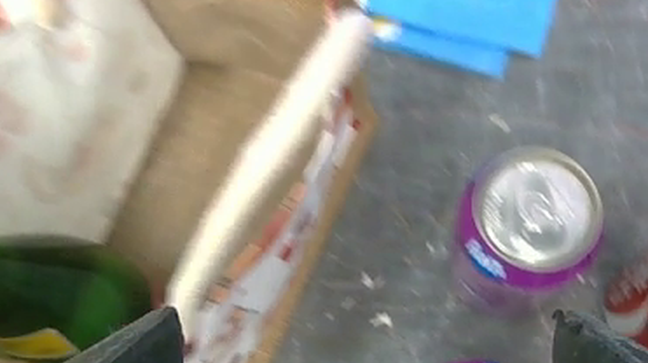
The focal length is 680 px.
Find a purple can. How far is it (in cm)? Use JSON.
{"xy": [531, 208], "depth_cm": 29.2}
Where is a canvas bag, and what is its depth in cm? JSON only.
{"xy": [196, 61], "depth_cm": 42.8}
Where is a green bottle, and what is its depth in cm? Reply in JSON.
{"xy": [46, 297], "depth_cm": 28.1}
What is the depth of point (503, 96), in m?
0.426
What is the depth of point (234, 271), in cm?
25.3
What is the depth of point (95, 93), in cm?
36.2
